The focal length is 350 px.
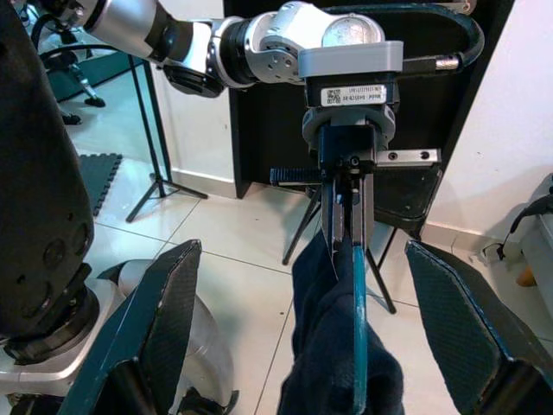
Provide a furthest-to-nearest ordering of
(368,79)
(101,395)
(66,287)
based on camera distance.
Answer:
(66,287), (368,79), (101,395)

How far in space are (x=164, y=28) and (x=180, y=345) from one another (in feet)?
1.112

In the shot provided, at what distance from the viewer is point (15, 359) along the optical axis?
0.306m

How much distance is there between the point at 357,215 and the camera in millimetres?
228

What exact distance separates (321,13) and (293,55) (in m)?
0.039

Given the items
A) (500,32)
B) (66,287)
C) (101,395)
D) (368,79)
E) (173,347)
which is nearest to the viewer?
(101,395)

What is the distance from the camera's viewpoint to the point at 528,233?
1.095 metres

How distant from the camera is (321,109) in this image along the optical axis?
0.237 metres

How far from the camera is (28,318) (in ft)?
0.874

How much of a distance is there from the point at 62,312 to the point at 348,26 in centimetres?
33.2

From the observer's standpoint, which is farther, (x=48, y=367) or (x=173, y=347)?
(x=48, y=367)

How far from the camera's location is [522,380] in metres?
0.065

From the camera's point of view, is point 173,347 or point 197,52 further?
point 197,52

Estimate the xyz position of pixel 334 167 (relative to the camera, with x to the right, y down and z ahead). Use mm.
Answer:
(41, -24, 234)

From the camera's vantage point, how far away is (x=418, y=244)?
10.8cm

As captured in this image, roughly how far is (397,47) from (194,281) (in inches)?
6.79

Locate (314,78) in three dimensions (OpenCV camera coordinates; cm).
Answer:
(2.6, -7.9, 22.2)

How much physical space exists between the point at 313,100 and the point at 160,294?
0.598 feet

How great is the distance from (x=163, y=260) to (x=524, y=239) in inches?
52.16

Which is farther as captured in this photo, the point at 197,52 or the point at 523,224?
the point at 523,224

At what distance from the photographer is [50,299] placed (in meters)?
0.278

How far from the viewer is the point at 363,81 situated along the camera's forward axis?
0.213 metres

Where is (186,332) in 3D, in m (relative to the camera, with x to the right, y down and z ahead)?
(-0.024, 0.035, 0.094)
